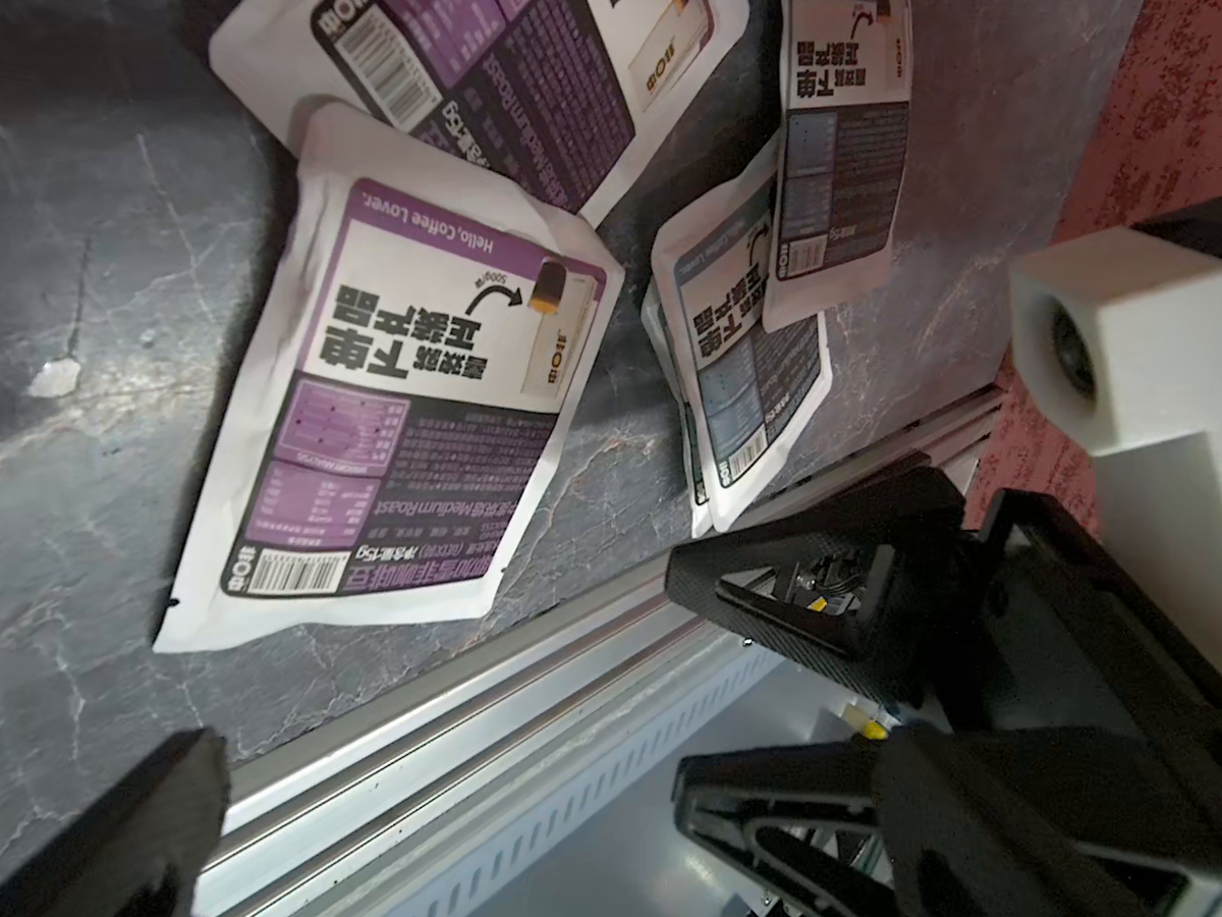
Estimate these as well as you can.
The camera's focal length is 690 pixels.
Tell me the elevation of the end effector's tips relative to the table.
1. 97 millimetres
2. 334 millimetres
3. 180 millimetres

1

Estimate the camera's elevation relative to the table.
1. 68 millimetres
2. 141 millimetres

2

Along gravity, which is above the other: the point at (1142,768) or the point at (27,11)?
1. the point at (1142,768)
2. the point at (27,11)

1

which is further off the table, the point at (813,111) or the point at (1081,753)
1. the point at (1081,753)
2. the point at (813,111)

1

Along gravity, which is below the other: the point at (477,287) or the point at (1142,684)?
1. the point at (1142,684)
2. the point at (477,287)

2

